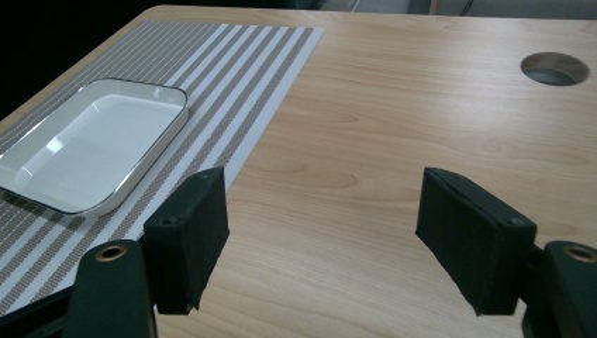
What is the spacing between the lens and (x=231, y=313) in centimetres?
18.5

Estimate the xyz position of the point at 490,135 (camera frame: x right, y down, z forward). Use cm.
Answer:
(14.8, -2.5, 23.4)

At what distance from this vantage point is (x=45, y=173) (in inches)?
11.33

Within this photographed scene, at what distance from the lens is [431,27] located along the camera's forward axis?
33.5 cm

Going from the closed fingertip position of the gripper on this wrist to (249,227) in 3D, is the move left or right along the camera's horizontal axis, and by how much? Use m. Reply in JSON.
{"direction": "left", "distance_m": 0.043}

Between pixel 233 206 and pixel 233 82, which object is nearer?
pixel 233 206

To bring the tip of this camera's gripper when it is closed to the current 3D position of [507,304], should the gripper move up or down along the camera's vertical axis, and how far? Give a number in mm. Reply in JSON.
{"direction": "down", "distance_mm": 25}

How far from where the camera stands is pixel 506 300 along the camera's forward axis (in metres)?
0.069

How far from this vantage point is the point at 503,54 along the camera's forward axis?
0.289 m

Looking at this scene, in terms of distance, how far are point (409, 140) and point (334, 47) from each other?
15.6cm

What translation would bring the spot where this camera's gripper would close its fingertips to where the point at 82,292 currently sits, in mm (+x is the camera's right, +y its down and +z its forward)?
(-47, 15, -59)

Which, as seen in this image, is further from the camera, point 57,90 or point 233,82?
point 57,90

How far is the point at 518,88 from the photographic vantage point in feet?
0.851

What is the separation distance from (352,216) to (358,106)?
112 millimetres

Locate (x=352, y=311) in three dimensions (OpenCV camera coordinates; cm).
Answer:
(3.1, 8.2, 17.4)

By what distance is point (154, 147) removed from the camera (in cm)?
26.5

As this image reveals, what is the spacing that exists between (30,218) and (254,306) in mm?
215

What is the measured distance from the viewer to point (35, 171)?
0.958ft

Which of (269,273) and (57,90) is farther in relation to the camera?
(57,90)

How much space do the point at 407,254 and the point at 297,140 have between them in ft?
0.416

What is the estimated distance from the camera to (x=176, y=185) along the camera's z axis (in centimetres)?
25.3

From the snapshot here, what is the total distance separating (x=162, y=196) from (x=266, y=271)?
11.2 centimetres

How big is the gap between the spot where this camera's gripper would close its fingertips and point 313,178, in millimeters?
124

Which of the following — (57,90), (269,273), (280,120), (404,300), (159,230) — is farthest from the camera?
(57,90)

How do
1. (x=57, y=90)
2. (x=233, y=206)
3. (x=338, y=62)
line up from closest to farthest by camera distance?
1. (x=233, y=206)
2. (x=338, y=62)
3. (x=57, y=90)

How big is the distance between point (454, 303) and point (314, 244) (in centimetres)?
8.7

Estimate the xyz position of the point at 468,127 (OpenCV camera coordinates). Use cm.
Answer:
(13.5, -3.3, 24.2)
